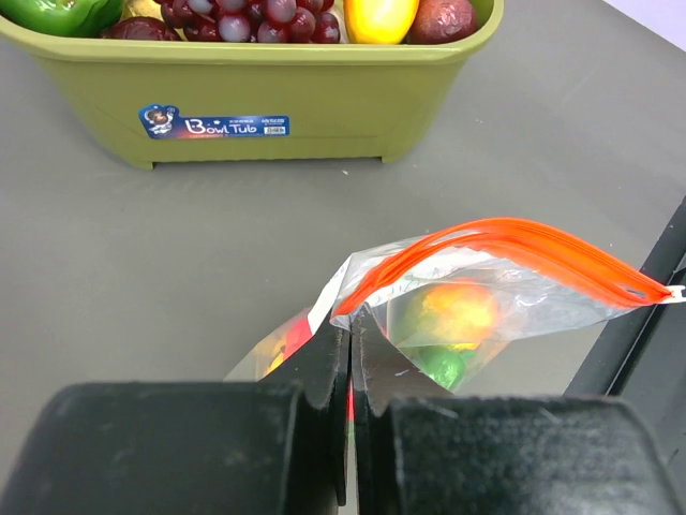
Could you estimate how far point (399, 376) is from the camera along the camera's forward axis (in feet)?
0.28

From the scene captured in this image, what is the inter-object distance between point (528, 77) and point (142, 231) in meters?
0.50

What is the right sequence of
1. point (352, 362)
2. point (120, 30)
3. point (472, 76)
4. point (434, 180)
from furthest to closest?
point (472, 76)
point (434, 180)
point (120, 30)
point (352, 362)

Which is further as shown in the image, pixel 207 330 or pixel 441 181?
pixel 441 181

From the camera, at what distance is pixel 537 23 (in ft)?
1.92

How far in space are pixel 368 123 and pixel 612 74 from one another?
406 millimetres

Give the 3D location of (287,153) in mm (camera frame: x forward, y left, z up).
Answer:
(407, 59, 101)

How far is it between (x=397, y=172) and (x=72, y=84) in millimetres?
298

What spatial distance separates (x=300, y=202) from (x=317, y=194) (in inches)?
0.78

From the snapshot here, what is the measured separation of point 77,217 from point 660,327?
580 millimetres

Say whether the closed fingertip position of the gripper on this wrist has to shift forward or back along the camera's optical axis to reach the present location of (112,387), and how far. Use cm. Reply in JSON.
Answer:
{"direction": "back", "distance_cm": 11.4}

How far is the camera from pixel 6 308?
0.35m

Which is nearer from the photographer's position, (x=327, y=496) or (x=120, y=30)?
(x=327, y=496)

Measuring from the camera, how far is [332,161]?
45.0 cm

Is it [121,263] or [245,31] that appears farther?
[121,263]

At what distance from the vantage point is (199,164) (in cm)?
42.8

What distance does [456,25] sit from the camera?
321mm

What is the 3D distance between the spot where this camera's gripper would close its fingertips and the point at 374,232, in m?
0.28

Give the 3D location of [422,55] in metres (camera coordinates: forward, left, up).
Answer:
(0.297, -0.053, 0.145)

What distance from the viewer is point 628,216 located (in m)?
0.47

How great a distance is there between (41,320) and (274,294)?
0.645 ft

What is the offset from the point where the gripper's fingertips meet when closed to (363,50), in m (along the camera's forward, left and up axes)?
(0.140, -0.010, 0.163)

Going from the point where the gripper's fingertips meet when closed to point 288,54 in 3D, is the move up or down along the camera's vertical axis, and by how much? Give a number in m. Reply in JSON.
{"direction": "up", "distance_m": 0.157}

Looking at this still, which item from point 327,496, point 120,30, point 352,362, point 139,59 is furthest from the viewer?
point 120,30

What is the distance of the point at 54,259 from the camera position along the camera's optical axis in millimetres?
372

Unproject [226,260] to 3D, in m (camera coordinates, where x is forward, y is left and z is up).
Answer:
(0.391, 0.114, -0.002)

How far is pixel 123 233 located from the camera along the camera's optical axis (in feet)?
1.28
